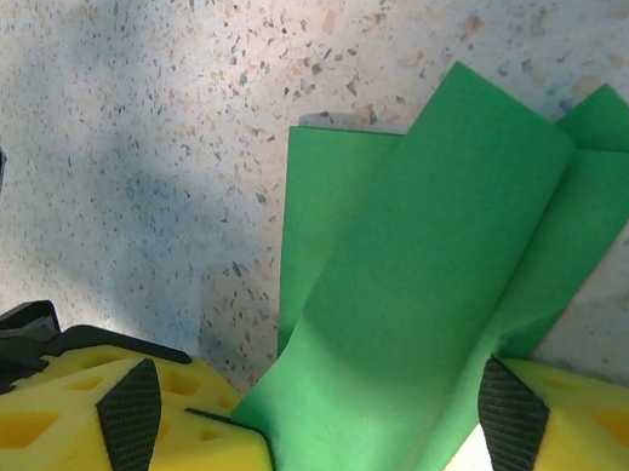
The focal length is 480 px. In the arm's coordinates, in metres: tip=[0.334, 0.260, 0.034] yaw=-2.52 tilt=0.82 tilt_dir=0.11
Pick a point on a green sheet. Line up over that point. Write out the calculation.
Green sheet: at (440, 243)
Going straight down, the gripper lands at: (344, 370)
Gap right in the picture ≈ 0.020 m
Gap up in the picture ≈ 0.029 m
Picture right, in the arm's axes = (cos(yaw), sin(yaw)) = (cos(-2.52), sin(-2.52)) = (-0.813, -0.582)
Picture up, in the arm's axes = (-sin(yaw), cos(yaw)) = (0.582, -0.813)
Move = gap right × picture right + gap up × picture up = 0.020 × (-0.813, -0.582) + 0.029 × (0.582, -0.813) = (0.001, -0.035) m
Goal = tip + move = (0.334, 0.260) + (0.001, -0.035) = (0.335, 0.225) m
Distance to move = √(0.001² + (-0.035)²) = 0.035 m
Lined up before the move (within 0.02 m)? 0.035 ≥ 0.02, so no
